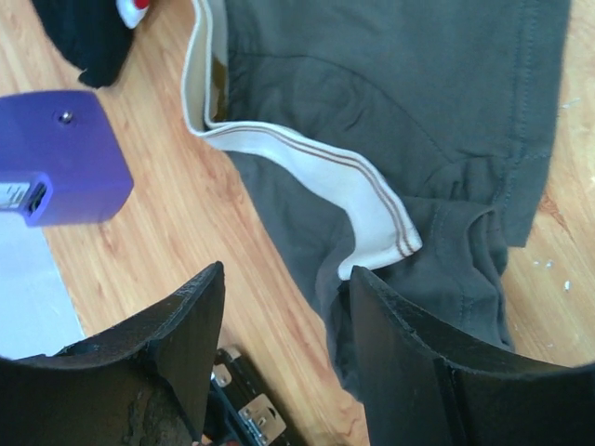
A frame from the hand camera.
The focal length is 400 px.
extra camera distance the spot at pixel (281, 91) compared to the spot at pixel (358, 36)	3.3 cm
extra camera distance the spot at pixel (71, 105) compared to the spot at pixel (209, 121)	12.9 cm
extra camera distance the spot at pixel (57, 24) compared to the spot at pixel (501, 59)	15.9 cm
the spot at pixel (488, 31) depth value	16.7 cm
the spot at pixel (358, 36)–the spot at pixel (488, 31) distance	6.1 cm
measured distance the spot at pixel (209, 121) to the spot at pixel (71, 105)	20.2 cm
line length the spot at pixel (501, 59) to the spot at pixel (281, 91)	11.6 cm
